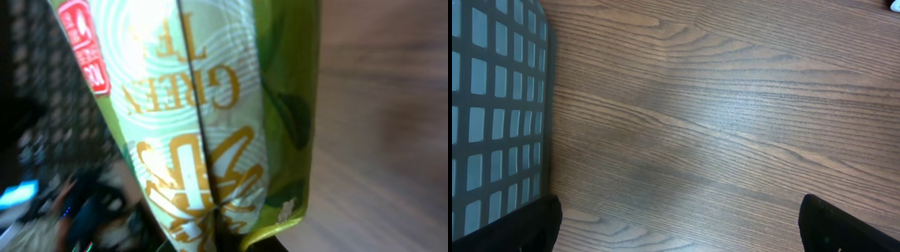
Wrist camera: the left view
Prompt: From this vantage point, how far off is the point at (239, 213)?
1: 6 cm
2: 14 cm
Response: 1

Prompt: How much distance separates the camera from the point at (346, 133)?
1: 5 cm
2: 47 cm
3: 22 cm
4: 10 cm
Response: 3

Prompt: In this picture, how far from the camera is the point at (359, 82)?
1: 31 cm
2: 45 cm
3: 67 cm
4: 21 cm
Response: 4

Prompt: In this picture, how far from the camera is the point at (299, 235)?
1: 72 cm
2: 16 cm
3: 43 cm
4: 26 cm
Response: 4

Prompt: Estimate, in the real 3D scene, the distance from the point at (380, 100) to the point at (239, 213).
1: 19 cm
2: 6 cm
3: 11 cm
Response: 1

